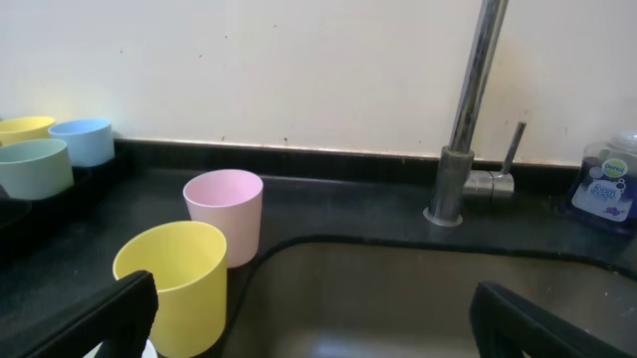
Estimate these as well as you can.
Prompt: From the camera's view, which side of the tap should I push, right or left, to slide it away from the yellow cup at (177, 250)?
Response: left

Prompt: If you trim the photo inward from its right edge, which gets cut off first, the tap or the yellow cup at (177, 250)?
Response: the tap

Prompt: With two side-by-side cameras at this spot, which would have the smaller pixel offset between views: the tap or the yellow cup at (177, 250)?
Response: the tap

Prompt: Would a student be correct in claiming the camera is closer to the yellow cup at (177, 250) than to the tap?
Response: yes

